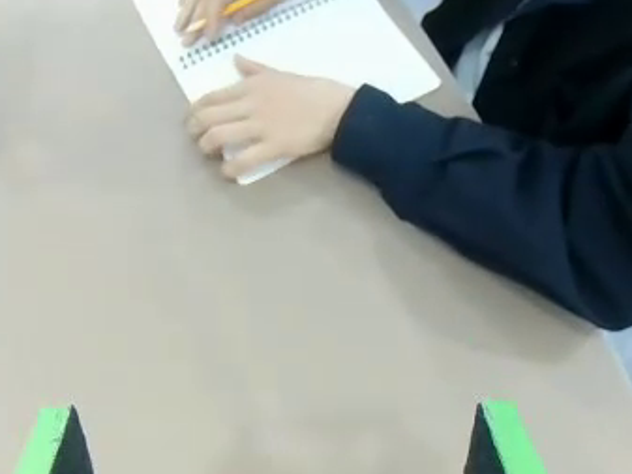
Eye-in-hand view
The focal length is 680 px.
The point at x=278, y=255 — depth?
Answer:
55.2 centimetres.
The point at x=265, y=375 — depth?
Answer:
51.8 centimetres.
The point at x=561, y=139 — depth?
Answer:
55.4 centimetres.
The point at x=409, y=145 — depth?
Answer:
52.6 centimetres.
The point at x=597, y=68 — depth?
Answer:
49.2 centimetres.
